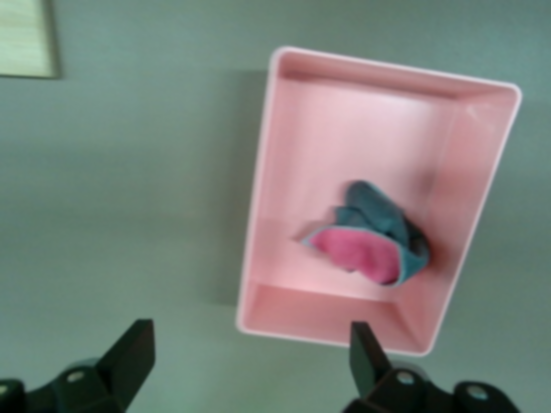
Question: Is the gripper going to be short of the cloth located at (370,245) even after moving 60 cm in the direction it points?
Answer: No.

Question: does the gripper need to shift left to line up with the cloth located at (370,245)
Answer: No.

